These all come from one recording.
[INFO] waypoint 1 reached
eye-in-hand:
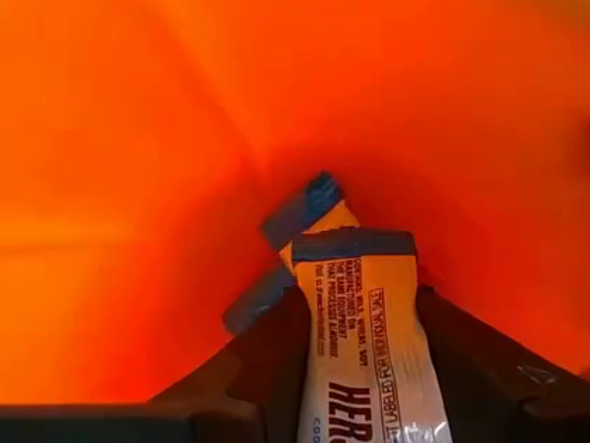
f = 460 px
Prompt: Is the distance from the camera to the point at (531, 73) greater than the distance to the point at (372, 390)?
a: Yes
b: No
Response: a

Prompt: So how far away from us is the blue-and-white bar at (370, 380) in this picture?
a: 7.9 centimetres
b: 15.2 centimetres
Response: a

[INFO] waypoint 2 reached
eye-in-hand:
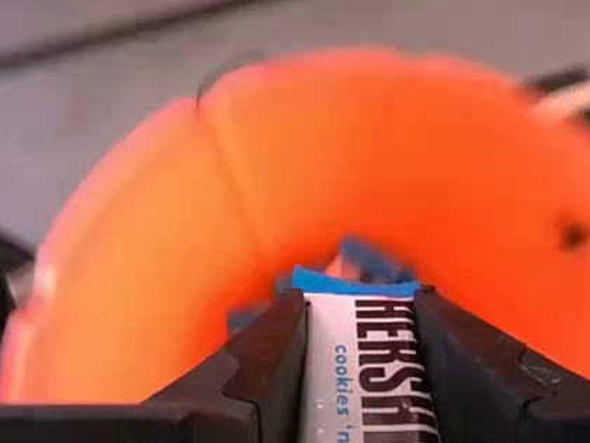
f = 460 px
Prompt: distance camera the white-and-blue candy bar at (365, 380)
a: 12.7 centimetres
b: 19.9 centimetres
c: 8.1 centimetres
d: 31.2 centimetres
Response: c

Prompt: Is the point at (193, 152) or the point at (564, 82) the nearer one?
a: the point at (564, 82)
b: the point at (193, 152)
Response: b

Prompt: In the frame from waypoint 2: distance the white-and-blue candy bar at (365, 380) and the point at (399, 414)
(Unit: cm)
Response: 0.8 centimetres

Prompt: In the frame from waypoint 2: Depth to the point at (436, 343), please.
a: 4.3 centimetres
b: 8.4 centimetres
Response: b

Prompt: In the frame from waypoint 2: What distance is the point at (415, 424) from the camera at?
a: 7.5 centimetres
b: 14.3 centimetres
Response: a

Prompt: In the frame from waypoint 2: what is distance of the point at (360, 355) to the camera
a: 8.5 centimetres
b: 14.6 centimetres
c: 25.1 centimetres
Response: a

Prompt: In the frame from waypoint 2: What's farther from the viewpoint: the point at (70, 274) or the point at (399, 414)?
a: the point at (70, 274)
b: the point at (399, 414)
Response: a

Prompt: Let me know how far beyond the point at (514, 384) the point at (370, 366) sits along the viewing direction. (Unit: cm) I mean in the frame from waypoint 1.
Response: 2.1 centimetres

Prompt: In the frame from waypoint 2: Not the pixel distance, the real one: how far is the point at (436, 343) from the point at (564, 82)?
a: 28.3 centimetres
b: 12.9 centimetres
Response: a

